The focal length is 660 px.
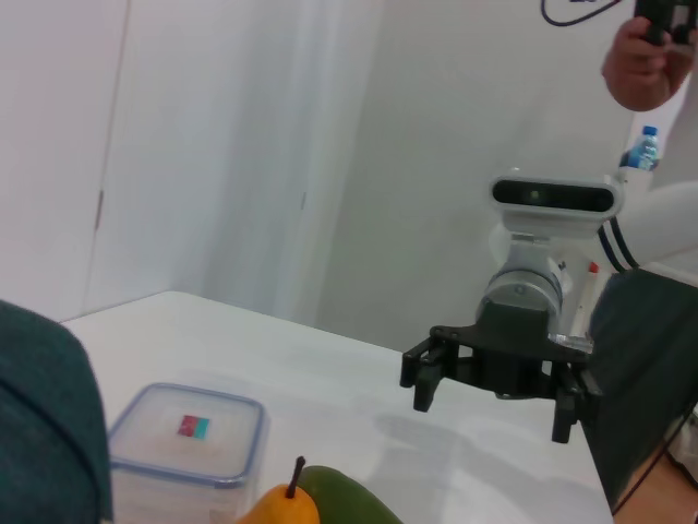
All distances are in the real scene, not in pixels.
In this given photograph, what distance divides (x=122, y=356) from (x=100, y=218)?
6.06 inches

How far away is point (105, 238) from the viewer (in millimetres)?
746

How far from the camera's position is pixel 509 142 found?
5.407 feet

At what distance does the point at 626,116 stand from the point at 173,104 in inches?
47.49

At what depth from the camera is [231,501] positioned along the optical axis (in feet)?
1.367

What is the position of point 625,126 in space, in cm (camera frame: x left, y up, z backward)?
(-68.5, 33.7, -162.1)

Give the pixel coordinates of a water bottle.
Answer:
(644, 146)

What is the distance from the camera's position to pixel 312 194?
4.682 feet

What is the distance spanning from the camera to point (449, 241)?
1.681 m

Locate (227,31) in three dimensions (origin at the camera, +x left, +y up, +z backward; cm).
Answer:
(15.0, 30.8, -87.9)

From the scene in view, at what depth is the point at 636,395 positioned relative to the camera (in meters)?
1.264

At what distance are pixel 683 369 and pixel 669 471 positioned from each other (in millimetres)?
1297

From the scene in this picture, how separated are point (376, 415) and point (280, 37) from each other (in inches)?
25.09

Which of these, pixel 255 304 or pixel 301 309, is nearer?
pixel 255 304

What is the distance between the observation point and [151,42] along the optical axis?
72.4cm

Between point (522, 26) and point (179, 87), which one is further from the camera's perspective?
point (522, 26)

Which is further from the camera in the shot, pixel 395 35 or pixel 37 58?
pixel 395 35

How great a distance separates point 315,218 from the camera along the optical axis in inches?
59.18
